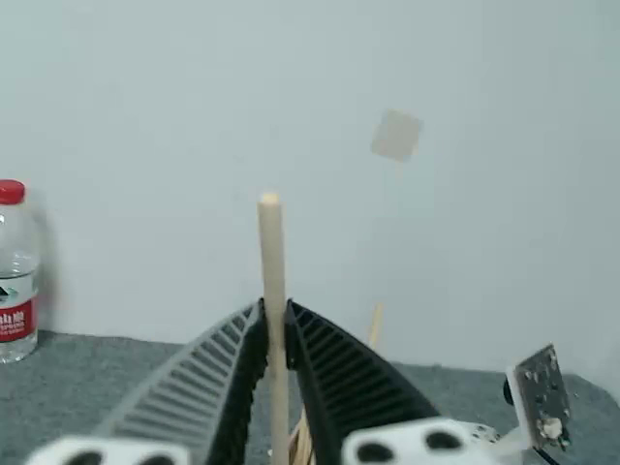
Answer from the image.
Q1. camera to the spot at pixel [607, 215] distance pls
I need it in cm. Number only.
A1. 62.6

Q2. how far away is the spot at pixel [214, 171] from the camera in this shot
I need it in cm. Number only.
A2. 54.1

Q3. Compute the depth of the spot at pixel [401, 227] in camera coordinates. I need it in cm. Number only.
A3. 60.5

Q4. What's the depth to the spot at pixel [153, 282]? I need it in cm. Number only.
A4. 59.4

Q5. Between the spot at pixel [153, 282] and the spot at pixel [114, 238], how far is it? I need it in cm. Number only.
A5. 7.8

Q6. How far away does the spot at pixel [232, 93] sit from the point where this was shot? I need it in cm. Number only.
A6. 50.7

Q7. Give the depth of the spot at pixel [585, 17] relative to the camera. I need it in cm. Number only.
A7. 50.5

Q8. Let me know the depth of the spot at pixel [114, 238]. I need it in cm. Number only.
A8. 56.2

